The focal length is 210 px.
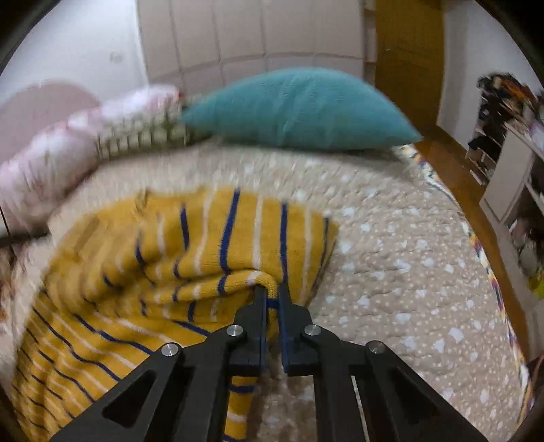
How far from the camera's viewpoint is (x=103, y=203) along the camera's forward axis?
13.67 inches

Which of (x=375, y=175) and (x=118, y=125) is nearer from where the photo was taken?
(x=375, y=175)

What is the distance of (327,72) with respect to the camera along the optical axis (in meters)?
0.322

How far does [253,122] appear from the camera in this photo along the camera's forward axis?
12.69 inches

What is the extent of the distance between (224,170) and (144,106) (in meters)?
0.812

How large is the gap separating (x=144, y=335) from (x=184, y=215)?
0.368 feet

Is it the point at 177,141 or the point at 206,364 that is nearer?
the point at 206,364

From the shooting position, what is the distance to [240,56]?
54.52 inches

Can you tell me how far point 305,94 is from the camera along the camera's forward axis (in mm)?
291

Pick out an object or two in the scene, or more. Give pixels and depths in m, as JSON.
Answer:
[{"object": "striped mustard knit sweater", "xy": [203, 245], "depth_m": 0.155}]

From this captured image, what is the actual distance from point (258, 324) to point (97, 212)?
391 mm

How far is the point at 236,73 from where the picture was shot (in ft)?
4.998

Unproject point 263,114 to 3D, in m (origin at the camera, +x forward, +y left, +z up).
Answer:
(0.312, 0.008, 0.202)

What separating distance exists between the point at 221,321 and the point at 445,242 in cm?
26.5

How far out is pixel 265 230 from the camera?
0.538 ft

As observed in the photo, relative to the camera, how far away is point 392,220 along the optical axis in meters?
0.223

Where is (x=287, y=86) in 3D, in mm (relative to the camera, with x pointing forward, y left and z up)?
(305, -34, 264)

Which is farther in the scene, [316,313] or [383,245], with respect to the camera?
[383,245]
